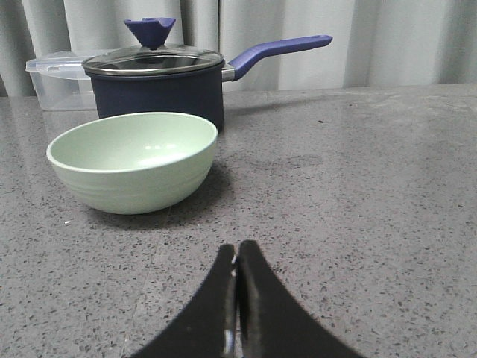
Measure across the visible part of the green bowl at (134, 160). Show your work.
Actual size: about 11.7 cm
Edges: (55, 171), (214, 155)
Size in the image = sqrt((214 - 55)^2 + (171 - 155)^2) = 160 px
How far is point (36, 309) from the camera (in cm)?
21.3
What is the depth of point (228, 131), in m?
0.478
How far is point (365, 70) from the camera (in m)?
0.679
